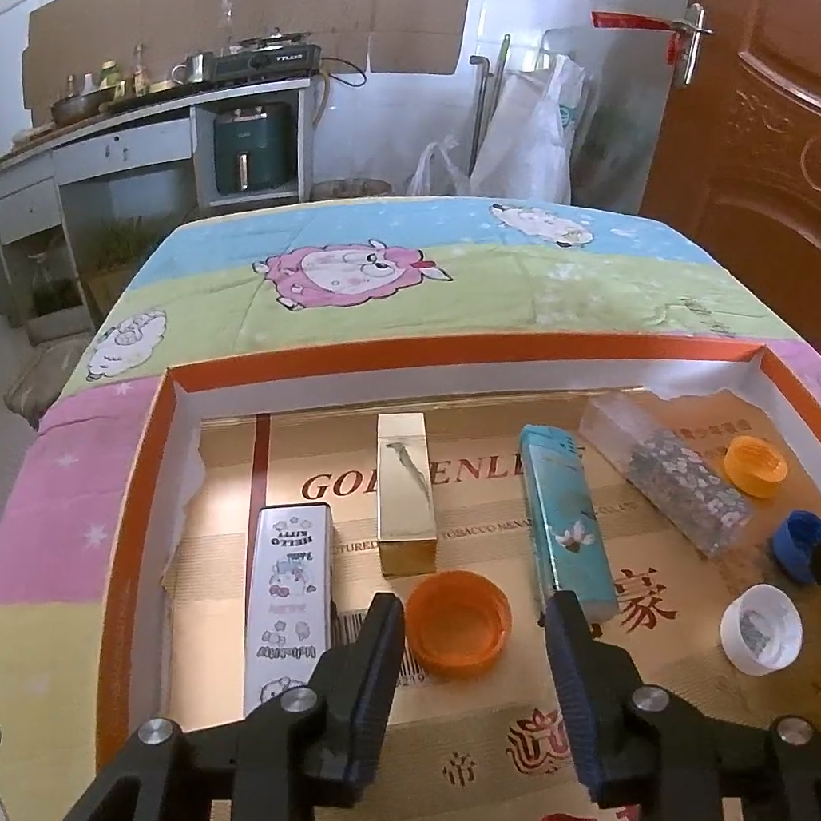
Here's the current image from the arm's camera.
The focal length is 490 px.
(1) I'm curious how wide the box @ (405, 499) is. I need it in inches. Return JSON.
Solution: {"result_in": 0.7}
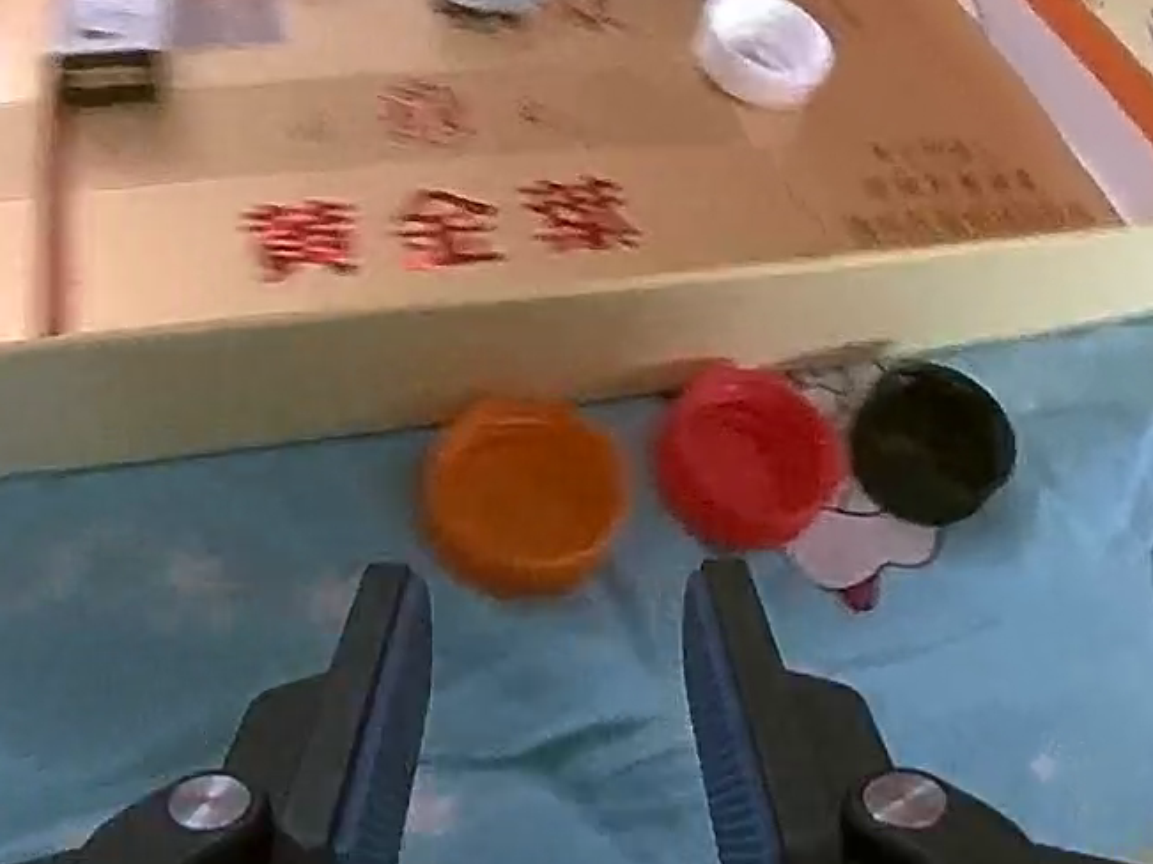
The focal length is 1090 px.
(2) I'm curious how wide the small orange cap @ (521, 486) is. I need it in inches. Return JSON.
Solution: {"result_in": 1.2}
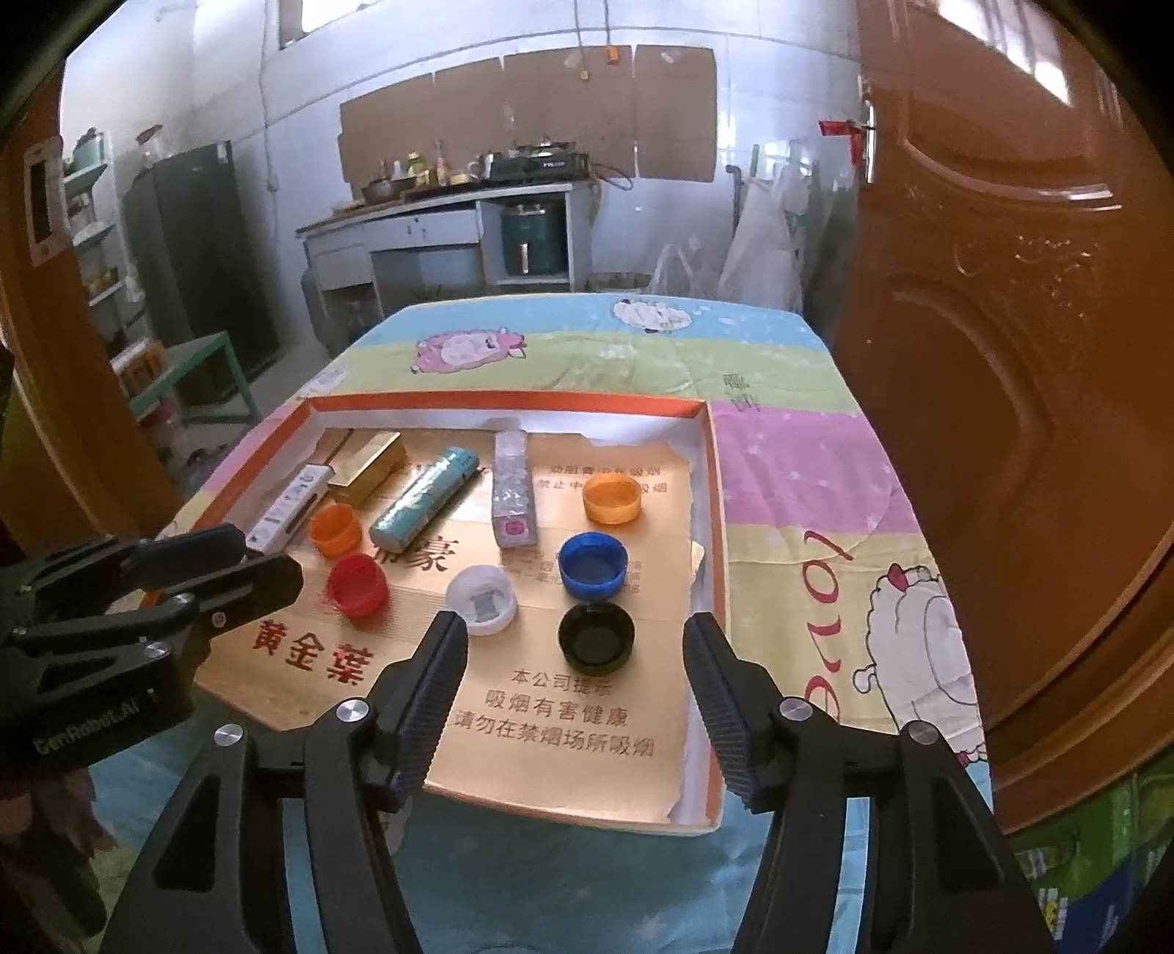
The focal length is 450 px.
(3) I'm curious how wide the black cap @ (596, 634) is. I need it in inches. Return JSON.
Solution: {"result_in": 1.2}
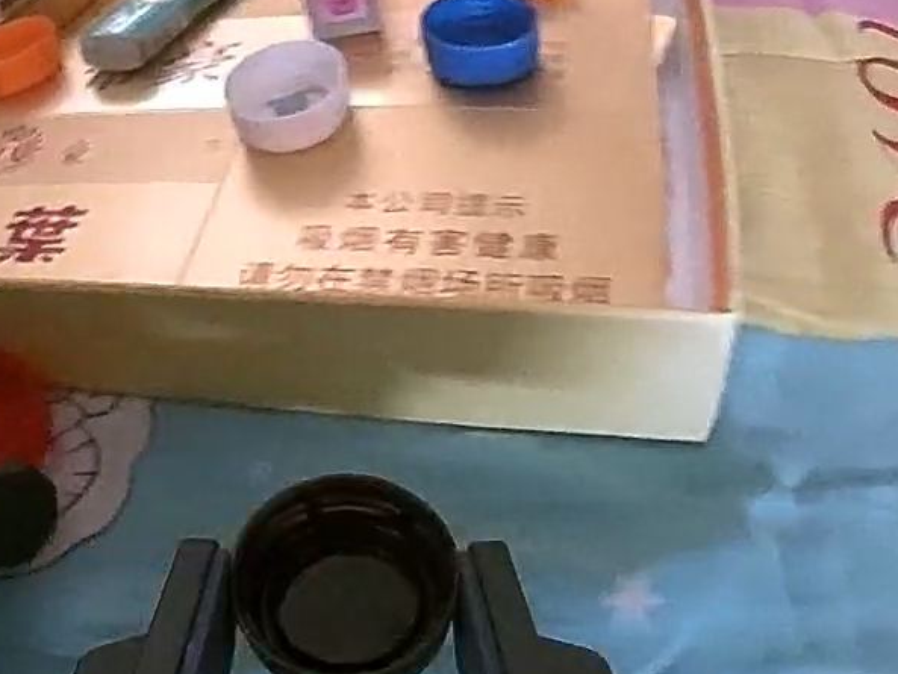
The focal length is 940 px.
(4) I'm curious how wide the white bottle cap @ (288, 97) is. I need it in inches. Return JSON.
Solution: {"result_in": 1.2}
